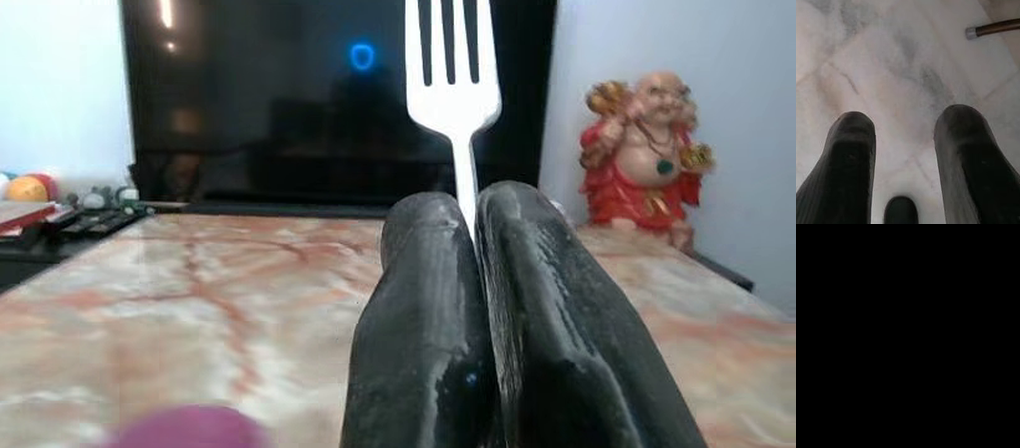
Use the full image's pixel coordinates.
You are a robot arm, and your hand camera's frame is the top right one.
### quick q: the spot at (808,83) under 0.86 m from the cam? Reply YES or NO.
YES

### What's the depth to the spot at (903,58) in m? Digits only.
0.705

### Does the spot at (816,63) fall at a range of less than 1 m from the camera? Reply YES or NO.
YES

